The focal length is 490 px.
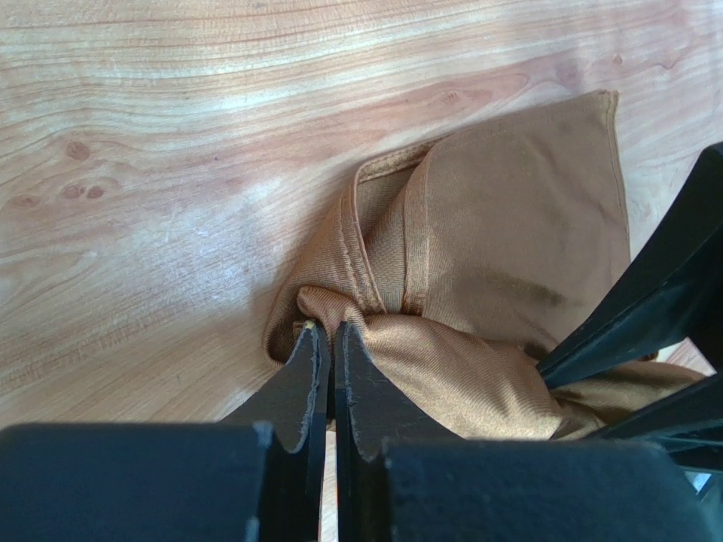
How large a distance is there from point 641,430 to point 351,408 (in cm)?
14.6

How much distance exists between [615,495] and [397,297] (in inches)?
5.90

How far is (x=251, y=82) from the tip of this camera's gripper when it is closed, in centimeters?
8.3

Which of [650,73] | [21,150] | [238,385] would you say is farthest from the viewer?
[650,73]

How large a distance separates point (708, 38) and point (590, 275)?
208 millimetres

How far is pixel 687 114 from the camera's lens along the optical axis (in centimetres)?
32.9

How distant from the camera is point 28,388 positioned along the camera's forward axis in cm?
12.0

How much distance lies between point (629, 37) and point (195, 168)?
0.867 ft

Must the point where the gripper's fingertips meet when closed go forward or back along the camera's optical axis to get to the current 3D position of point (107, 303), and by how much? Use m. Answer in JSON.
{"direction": "back", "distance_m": 0.019}

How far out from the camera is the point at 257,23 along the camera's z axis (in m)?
0.152

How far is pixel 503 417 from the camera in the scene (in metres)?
0.187

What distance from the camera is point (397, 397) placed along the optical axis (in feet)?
0.296

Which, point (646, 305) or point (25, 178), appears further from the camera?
point (646, 305)

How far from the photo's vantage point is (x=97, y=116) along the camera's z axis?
0.126 metres

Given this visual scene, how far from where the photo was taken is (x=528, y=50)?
0.230 meters

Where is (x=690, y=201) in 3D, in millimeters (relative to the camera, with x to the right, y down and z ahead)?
(118, -25, 182)

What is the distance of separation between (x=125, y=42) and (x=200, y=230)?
0.055 metres

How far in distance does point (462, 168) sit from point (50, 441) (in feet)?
0.635

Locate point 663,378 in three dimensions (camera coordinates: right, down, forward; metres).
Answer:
(0.133, 0.048, 0.222)

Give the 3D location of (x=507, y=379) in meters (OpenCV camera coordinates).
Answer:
(0.056, 0.042, 0.190)

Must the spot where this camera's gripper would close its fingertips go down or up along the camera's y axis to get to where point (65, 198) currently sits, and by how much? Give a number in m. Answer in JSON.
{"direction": "up", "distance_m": 0.039}

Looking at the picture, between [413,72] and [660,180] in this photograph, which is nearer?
[413,72]

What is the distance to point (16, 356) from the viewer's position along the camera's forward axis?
0.386 feet

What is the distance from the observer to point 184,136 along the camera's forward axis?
0.459ft

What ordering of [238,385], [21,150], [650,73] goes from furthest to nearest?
1. [650,73]
2. [238,385]
3. [21,150]

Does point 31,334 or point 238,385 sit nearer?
point 31,334

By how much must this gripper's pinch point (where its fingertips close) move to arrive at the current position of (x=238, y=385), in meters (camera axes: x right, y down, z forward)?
(-0.030, 0.016, 0.005)
